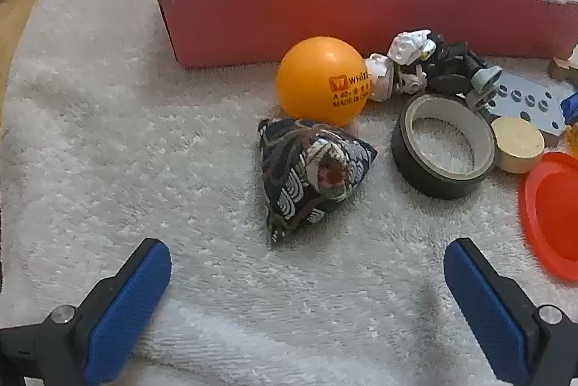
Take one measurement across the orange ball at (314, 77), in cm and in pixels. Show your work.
Physical size: about 3.7 cm
Edges: (278, 70), (369, 88)
Size in the image = sqrt((369 - 278)^2 + (88 - 70)^2) = 93 px
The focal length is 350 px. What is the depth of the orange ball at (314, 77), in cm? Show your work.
Depth = focal length * physical size / size in the image = 350 * 3.7 / 93 = 13.9 cm
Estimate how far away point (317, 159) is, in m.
0.107
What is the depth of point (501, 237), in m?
0.133
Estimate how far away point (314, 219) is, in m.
0.122
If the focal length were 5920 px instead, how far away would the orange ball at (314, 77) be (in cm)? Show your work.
Depth = focal length * physical size / size in the image = 5920 * 3.7 / 93 = 235.5 cm
